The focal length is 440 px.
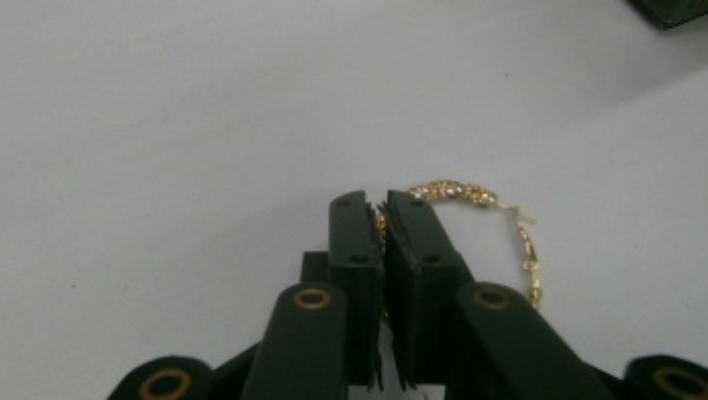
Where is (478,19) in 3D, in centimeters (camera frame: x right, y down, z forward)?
(4.1, -6.0, 15.0)

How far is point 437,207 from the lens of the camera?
122 mm

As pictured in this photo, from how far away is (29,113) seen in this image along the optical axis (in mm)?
131

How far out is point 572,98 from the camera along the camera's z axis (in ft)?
0.454

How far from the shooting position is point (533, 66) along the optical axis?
0.468 feet

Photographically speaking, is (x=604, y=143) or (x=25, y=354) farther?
(x=604, y=143)

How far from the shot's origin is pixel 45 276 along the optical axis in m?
0.111

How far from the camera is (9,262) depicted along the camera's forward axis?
4.40 inches

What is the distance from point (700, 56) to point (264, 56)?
0.139m

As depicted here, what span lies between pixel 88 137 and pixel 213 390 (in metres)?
0.103

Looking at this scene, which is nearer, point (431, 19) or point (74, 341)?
point (74, 341)

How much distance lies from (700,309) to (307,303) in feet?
0.337

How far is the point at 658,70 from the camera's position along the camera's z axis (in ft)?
0.471

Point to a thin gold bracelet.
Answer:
(468, 196)

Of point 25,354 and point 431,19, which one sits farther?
point 431,19

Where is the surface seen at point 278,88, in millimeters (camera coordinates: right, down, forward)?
(-24, -34, 137)

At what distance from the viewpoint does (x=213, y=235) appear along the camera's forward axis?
116 mm
